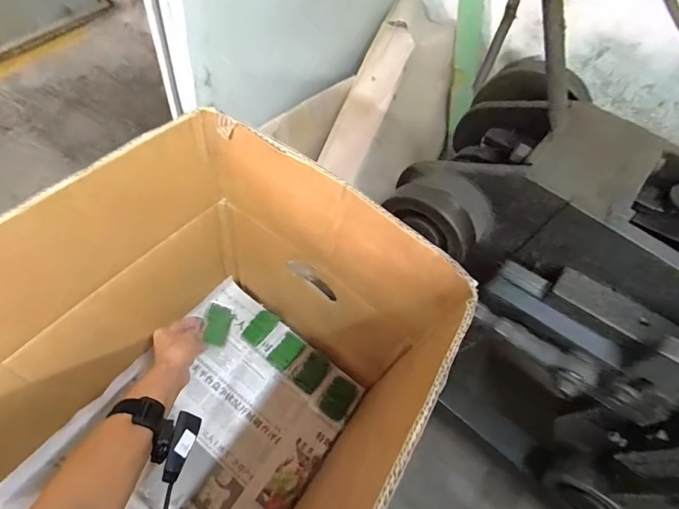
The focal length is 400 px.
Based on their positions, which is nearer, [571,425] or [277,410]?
[277,410]

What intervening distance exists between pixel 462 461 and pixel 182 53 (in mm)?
1001

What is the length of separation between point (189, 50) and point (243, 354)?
0.468 metres

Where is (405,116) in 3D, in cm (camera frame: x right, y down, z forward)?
(14.2, -30.6, 90.2)

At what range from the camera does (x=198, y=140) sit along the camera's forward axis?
42.2 cm

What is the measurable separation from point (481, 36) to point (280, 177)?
734mm

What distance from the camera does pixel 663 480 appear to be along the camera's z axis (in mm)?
579

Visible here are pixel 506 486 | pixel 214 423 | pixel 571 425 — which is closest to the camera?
pixel 214 423

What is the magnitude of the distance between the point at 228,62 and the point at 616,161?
1.712ft

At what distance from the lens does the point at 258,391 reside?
0.632 metres

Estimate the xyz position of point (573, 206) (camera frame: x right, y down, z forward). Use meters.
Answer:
(0.245, -0.051, 0.454)

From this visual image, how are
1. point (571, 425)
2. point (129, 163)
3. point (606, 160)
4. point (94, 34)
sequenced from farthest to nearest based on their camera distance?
point (94, 34) > point (571, 425) > point (606, 160) > point (129, 163)

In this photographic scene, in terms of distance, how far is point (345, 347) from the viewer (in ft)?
2.073

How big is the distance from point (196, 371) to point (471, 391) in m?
0.744

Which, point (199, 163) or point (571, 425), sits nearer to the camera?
point (199, 163)

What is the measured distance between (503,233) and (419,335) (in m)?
0.184

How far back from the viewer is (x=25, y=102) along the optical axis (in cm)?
126.9

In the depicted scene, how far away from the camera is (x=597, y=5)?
2.698ft

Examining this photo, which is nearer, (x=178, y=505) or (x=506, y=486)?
(x=178, y=505)

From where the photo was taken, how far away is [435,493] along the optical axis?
96.1cm

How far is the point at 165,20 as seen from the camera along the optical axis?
0.476 metres

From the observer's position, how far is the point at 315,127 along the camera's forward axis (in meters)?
0.835

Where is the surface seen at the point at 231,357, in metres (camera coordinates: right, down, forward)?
(-0.185, 0.175, 0.651)
